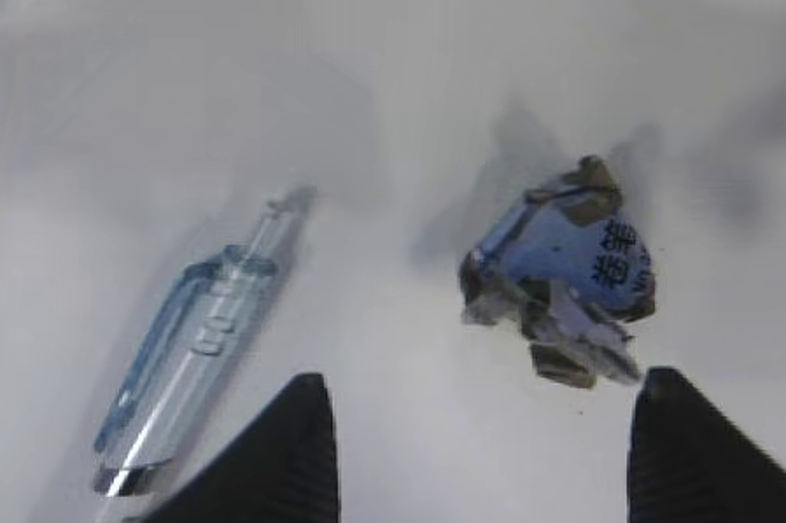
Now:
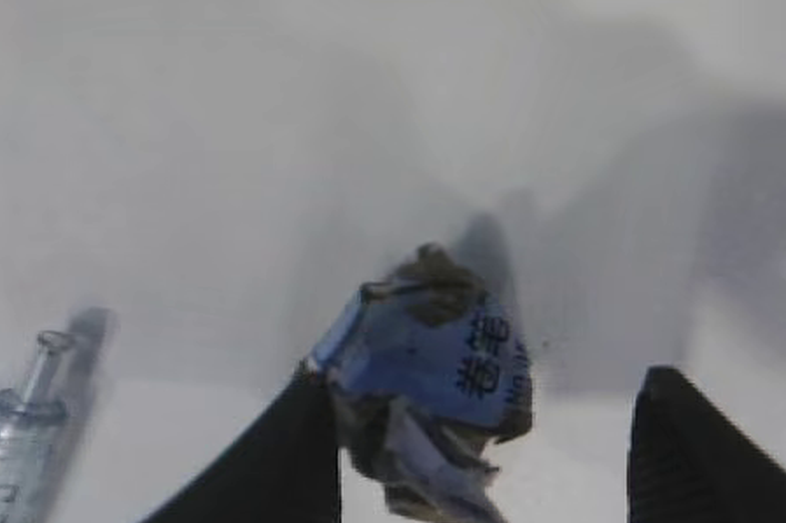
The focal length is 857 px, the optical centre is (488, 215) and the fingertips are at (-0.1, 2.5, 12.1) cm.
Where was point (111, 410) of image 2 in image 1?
[306, 271]
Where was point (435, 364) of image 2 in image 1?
[575, 260]
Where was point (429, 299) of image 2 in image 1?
[586, 201]
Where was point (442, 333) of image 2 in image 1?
[587, 232]
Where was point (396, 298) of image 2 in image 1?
[555, 201]
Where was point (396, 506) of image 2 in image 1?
[542, 369]
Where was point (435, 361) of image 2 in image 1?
[576, 257]
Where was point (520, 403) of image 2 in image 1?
[645, 291]
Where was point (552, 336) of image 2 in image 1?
[668, 244]
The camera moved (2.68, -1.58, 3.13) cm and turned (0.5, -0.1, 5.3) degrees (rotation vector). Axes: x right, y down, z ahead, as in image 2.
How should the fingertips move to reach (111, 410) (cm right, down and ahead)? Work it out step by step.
Same point in image 1: (306, 271)
Lens distortion: small
Without the rotation = (306, 271) rotated by (-0.5, 0.1, -5.3) degrees = (314, 295)
Parallax in x = 314 - 111 = 203 px
Pixels from centre = 314 - 488 = -174 px
Depth = (focal length * move right - pixels from centre * move ahead) / parallax = (857 * 2.68 - (-174) * 3.13) / 203 = (2296.76 - (-544.62)) / 203 = 2841.38 / 203 = 14.0 cm
Right of the camera = (x - centre x) * depth / focal length = (111 - 488) * 14.0 / 857 = -6.2 cm
Down from the camera = (y - centre y) * depth / focal length = (410 - 215) * 14.0 / 857 = 3.2 cm
Offset = (right, down, depth) - fingertips = (-6.2, 3.2, 14.0) - (-0.1, 2.5, 12.1) = (-6.1, 0.7, 1.9) cm
Would closing now pinch that exact spot? no
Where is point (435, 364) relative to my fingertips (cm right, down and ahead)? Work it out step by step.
Same point in image 1: (575, 260)
Lens distortion: small
Without the rotation = (575, 260) rotated by (-0.5, 0.1, -5.3) degrees = (581, 259)
Parallax in x = 581 - 435 = 146 px
Pixels from centre = 581 - 488 = 93 px
Depth = (focal length * move right - pixels from centre * move ahead) / parallax = (857 * 2.68 - 93 * 3.13) / 146 = (2296.76 - 291.09) / 146 = 2005.67 / 146 = 13.7 cm
Right of the camera = (x - centre x) * depth / focal length = (435 - 488) * 13.7 / 857 = -0.8 cm
Down from the camera = (y - centre y) * depth / focal length = (364 - 215) * 13.7 / 857 = 2.4 cm
Offset = (right, down, depth) - fingertips = (-0.8, 2.4, 13.7) - (-0.1, 2.5, 12.1) = (-0.7, -0.1, 1.6) cm
Would closing now pinch that exact spot? no
